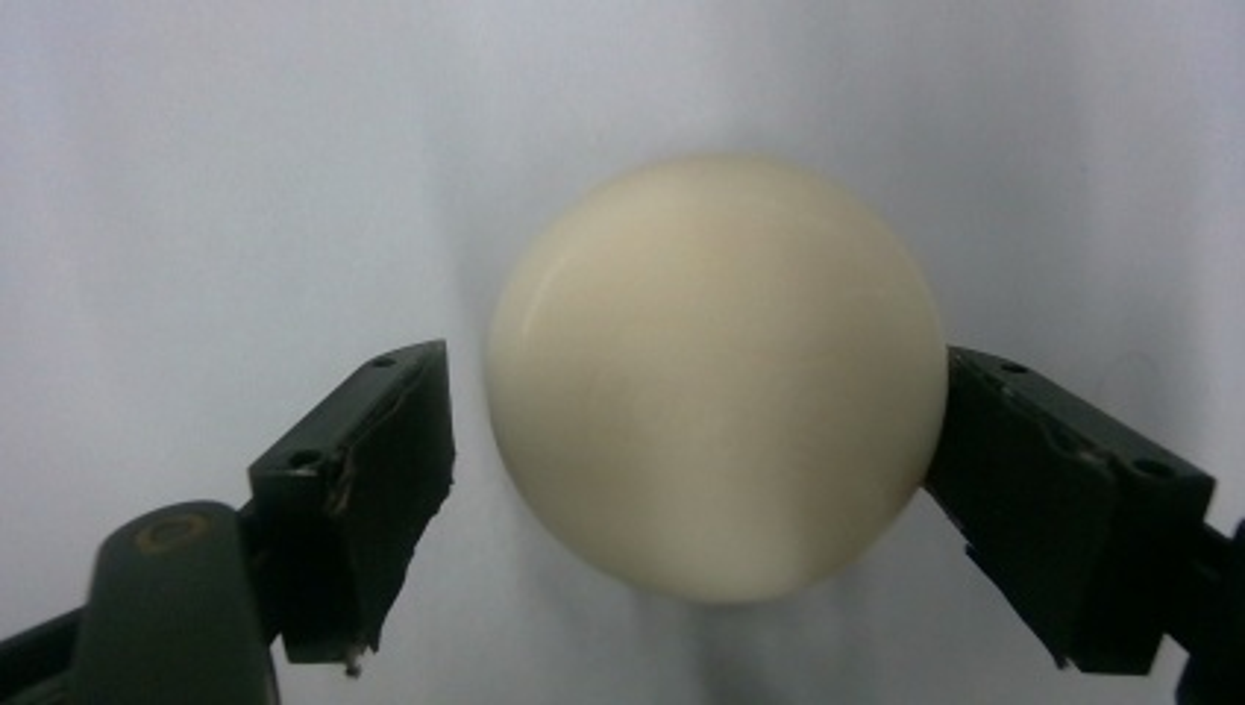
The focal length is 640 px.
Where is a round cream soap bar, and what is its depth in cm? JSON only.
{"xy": [720, 351], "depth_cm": 8.2}
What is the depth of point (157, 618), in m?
0.050
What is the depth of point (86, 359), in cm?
12.2
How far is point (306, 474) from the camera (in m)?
0.061
